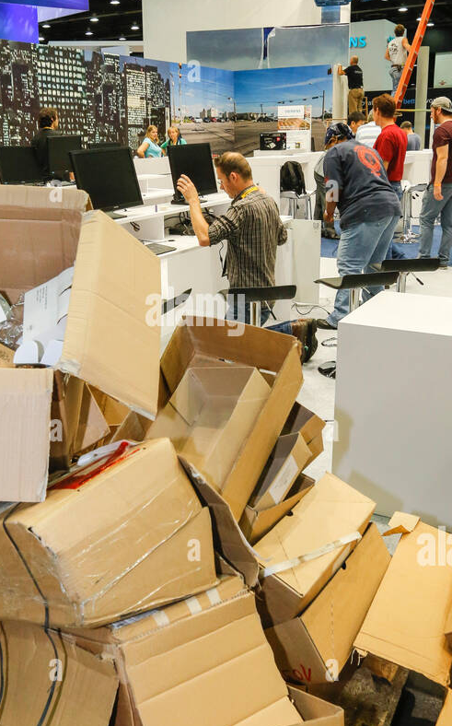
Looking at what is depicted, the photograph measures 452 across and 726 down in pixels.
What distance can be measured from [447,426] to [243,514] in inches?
41.6

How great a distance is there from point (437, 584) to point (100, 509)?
0.98 meters

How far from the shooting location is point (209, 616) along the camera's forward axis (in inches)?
56.2

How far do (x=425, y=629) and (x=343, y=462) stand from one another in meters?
1.02

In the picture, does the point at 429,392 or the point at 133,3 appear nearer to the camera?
the point at 429,392

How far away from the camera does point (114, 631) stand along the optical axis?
1368 mm

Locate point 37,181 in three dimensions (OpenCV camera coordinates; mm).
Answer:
(-1280, -1231, 4735)

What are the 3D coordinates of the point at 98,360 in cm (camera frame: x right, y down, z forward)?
(-24, 0, 132)

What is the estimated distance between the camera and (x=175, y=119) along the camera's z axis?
941 centimetres

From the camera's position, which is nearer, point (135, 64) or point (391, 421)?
point (391, 421)

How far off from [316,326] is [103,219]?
2776 millimetres

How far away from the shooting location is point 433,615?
1.73 metres

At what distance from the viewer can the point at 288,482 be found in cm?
182

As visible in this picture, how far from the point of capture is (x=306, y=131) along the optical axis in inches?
335

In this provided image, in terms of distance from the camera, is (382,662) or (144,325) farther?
(382,662)

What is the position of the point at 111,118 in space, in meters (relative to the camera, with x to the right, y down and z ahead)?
(-1.66, -3.54, 10.16)

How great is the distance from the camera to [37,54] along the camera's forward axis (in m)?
8.64

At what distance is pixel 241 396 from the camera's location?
169 centimetres

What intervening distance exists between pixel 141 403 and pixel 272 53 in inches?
314

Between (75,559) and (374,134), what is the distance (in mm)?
4695

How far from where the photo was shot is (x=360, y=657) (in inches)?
72.3

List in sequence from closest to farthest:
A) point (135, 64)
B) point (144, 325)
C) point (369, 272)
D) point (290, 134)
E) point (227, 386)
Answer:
point (144, 325) → point (227, 386) → point (369, 272) → point (290, 134) → point (135, 64)

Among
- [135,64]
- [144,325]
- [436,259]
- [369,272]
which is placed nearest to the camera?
[144,325]
